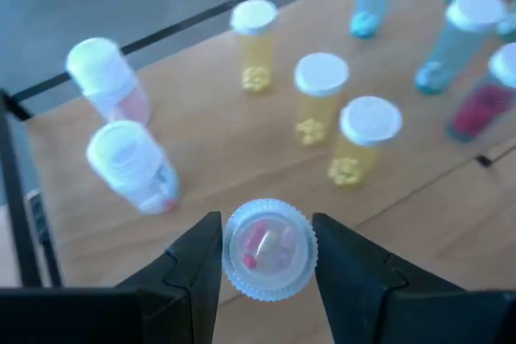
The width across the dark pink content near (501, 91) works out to 2.1cm.
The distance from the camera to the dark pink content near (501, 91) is 17.2cm.
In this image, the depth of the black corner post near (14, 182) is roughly 18.2cm.
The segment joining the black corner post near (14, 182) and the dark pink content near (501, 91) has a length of 28.6cm.
